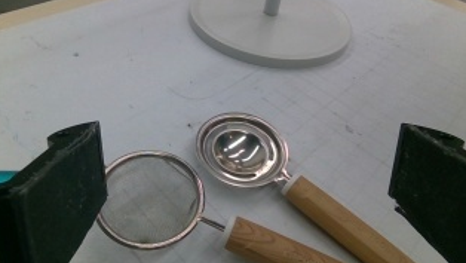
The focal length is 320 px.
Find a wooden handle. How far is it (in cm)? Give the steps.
Location: (336, 220)
Edge pixels: (358, 258), (378, 233)
Size in the image = √((378 − 358)² + (258 − 233)²) = 32 px
Physical size ≈ 2.0 cm
Depth = focal length × physical size ÷ size in the image = 320 × 2.0 ÷ 32 = 20.0 cm
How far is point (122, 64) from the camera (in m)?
0.333
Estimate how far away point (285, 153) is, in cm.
25.4
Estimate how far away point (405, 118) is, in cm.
31.4
